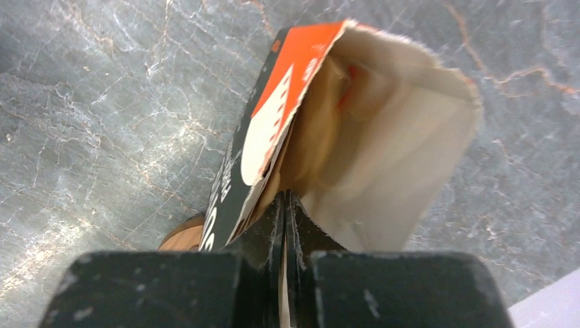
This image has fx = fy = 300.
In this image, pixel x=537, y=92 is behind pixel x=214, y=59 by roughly 4.3cm.
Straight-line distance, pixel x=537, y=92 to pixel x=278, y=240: 27.1cm.
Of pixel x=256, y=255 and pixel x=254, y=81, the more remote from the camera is pixel x=254, y=81.
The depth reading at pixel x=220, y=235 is 11.8cm.
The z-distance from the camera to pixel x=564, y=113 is 25.2cm.
